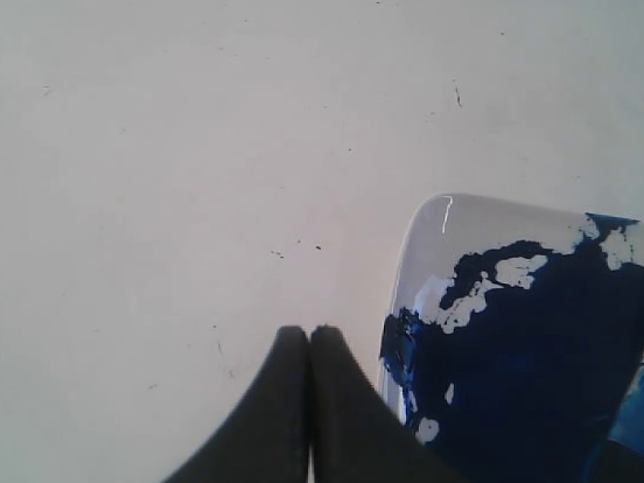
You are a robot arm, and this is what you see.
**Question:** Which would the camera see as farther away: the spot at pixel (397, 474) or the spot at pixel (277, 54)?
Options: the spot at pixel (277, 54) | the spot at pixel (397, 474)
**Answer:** the spot at pixel (277, 54)

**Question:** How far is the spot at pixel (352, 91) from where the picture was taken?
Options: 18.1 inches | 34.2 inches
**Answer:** 18.1 inches

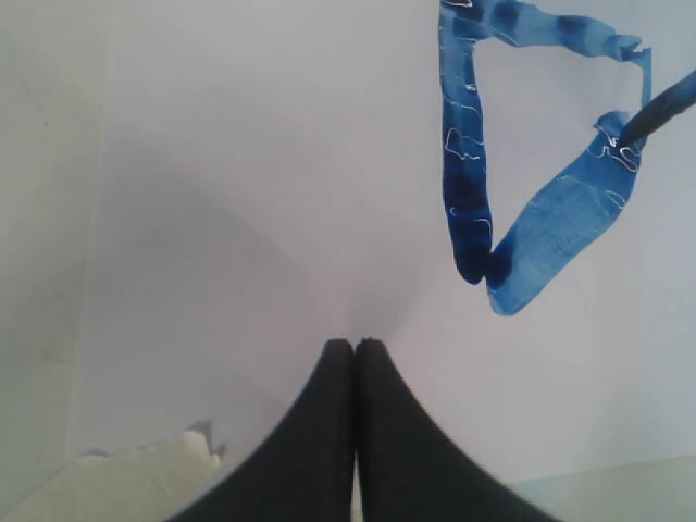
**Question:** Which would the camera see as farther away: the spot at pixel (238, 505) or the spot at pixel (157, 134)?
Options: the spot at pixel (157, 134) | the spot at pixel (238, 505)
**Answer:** the spot at pixel (157, 134)

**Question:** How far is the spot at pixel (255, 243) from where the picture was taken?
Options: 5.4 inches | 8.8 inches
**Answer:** 5.4 inches

